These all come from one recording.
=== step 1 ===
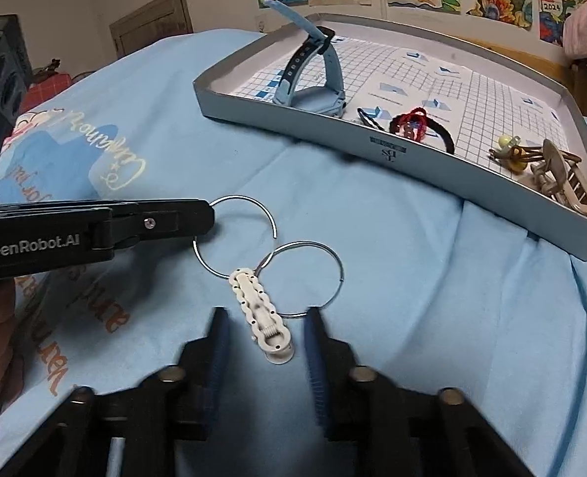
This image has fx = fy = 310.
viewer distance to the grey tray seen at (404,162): 0.18 metres
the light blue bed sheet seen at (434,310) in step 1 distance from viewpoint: 0.12 metres
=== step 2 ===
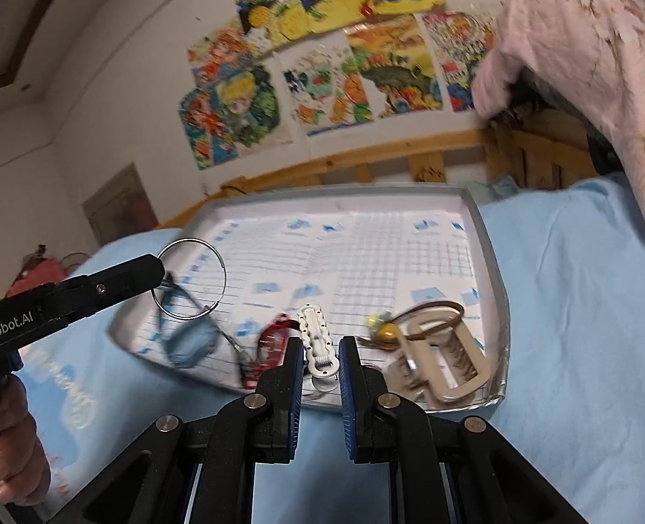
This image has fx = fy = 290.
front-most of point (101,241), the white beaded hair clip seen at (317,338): the white beaded hair clip seen at (317,338)
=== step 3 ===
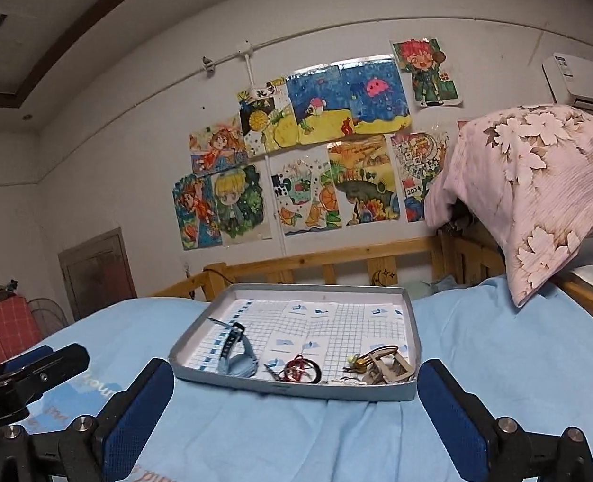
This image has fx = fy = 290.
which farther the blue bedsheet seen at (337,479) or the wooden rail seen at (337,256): the wooden rail
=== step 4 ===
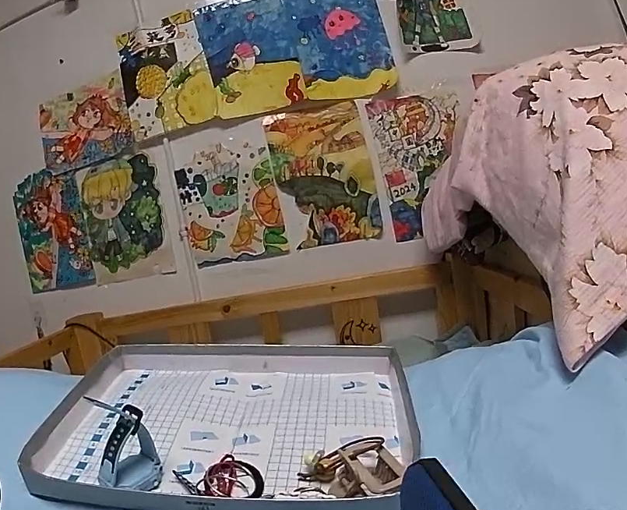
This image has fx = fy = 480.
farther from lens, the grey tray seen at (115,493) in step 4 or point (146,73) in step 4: point (146,73) in step 4
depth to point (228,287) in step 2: 0.27 metres
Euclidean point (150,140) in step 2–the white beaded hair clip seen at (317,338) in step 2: 1.52 metres
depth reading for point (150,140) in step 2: 1.18 metres
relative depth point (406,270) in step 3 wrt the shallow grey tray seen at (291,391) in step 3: 0.83 metres
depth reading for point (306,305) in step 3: 0.53 metres
